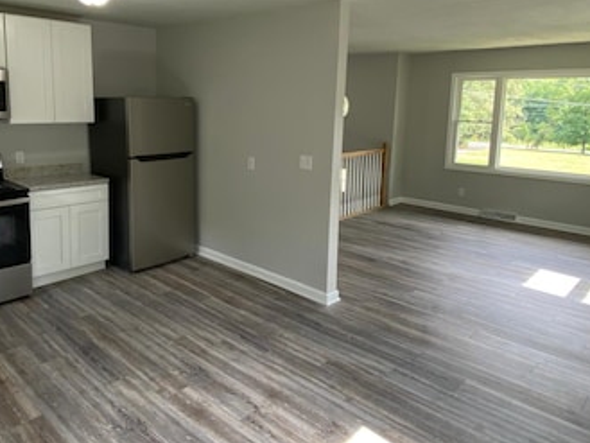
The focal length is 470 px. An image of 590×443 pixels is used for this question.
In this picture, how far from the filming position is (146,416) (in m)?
2.58

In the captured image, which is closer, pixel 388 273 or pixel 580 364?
pixel 580 364

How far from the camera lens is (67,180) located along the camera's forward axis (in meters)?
4.13

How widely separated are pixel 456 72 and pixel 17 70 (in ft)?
19.9

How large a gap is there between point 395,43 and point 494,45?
134cm

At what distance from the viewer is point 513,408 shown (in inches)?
116

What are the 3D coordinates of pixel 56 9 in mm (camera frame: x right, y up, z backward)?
(-2242, 1984, -3932)

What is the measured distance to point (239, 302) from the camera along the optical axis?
4.00 meters

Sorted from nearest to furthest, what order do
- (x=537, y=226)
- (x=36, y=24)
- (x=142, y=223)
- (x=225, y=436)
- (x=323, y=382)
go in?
1. (x=225, y=436)
2. (x=323, y=382)
3. (x=36, y=24)
4. (x=142, y=223)
5. (x=537, y=226)

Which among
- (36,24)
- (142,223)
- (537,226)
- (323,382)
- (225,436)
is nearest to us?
(225,436)

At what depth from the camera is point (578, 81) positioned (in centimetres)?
644

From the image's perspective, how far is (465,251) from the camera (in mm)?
5691

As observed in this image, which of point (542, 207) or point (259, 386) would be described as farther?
point (542, 207)

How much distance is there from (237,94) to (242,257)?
159 cm

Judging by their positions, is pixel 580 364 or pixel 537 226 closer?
pixel 580 364

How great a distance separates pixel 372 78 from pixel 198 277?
4824 mm

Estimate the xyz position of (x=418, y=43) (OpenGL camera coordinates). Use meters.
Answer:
(1.62, 2.42, -6.25)

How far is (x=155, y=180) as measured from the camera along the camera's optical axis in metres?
4.37

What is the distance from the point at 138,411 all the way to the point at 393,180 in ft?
20.1

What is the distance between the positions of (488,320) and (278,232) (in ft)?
5.92

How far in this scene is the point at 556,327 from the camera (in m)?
3.96

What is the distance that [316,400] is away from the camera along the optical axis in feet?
9.36

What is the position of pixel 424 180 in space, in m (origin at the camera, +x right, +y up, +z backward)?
(2.03, 0.73, -7.87)
